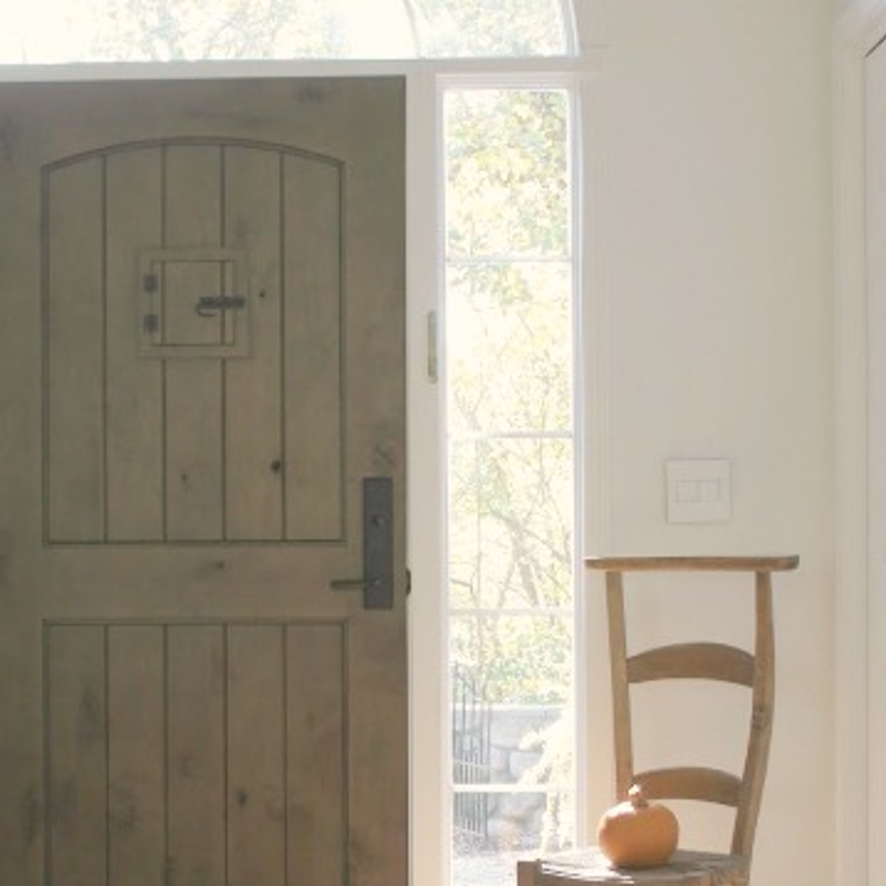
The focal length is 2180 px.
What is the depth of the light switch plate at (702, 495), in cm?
453.9
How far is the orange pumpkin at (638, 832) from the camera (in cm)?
408.6
